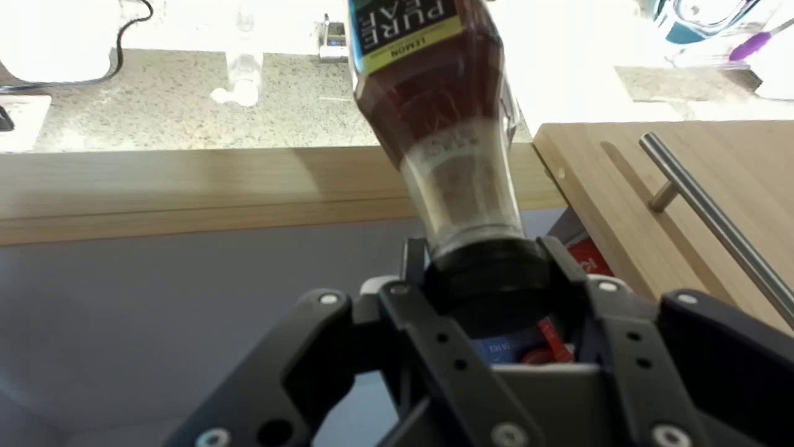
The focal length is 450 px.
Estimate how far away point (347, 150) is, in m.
0.306
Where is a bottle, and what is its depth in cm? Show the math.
Position in the image: (425, 42)
Edge pixels: (374, 131), (504, 117)
Size in the image = sqrt((504 - 374)^2 + (131 - 117)^2) = 131 px
Actual size ≈ 4.8 cm
Distance = focal length * actual size / size in the image = 450 * 4.8 / 131 = 16.5 cm
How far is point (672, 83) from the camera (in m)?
1.070
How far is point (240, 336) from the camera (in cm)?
33.5
